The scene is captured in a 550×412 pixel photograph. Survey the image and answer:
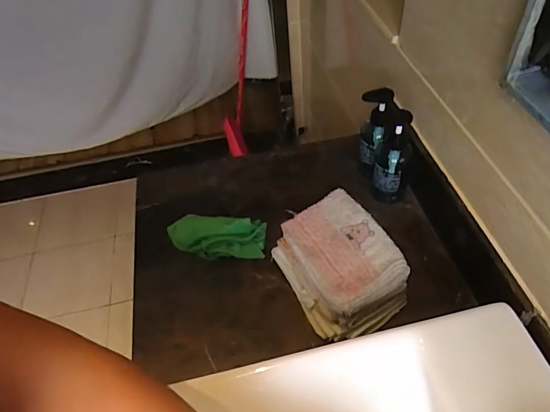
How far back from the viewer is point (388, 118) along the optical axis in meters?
0.703

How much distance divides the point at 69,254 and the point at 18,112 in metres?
0.543

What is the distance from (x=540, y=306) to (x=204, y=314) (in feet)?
1.484

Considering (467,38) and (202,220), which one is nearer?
(467,38)

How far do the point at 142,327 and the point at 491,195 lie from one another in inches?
20.58

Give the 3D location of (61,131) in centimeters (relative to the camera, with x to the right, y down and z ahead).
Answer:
(-70.8, -24.6, 143.9)

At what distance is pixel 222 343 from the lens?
0.590 meters

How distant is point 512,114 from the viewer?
48.1 cm

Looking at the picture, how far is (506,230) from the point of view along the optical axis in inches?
20.55

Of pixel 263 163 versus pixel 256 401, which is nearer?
pixel 256 401

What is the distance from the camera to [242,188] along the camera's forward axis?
0.787 m

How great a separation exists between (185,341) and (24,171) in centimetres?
161.2

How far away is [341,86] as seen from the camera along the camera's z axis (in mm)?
1532

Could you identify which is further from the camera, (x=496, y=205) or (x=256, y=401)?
(x=496, y=205)

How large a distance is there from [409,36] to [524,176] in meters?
0.341

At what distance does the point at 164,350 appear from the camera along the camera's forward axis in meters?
0.597

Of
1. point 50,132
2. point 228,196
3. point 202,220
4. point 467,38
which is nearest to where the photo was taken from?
point 467,38

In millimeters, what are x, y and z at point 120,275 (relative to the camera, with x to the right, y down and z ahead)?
(-560, 256, 1567)

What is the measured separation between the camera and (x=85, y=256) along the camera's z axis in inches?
63.84

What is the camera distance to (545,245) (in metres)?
0.458

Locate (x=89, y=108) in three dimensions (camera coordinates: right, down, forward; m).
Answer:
(-0.623, -0.328, 1.450)

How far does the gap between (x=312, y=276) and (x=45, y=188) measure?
1608mm

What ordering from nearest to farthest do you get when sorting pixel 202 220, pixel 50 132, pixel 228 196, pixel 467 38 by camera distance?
1. pixel 467 38
2. pixel 202 220
3. pixel 228 196
4. pixel 50 132
